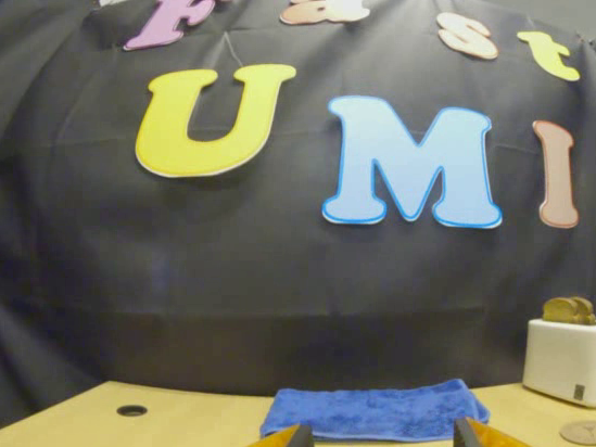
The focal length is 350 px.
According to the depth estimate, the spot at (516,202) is 0.68 m from the camera.
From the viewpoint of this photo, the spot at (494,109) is 0.75 m away.
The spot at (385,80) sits 0.78 m from the camera.
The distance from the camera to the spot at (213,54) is 0.82 m.
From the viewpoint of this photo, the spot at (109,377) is 0.65 m away.
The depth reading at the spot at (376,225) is 0.67 m.
